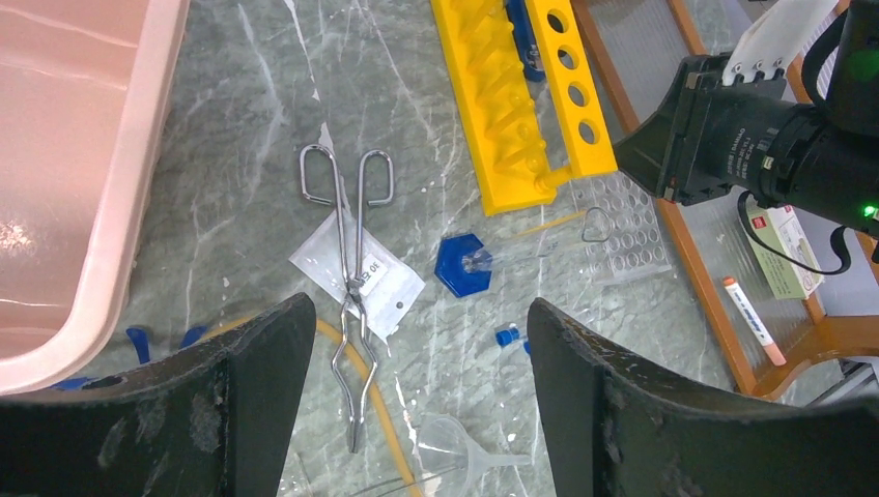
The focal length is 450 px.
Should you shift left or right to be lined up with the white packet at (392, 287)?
Left.

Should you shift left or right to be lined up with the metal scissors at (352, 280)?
Left.

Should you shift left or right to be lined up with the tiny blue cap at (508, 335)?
Right.

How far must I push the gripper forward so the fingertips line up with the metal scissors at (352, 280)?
4.8 inches.

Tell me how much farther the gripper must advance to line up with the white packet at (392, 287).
4.9 inches.

